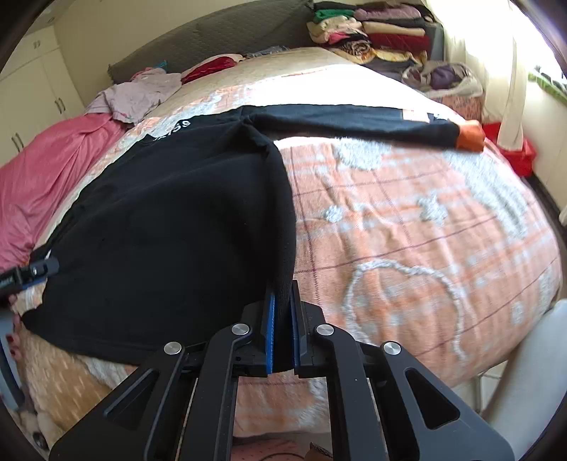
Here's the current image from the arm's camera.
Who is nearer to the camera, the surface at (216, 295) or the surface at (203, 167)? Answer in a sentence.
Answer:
Between the surface at (216, 295) and the surface at (203, 167), the lens is nearest to the surface at (216, 295).
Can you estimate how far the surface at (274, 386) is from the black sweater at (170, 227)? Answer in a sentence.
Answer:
The surface at (274, 386) lies at a distance from the black sweater at (170, 227) of about 6 inches.
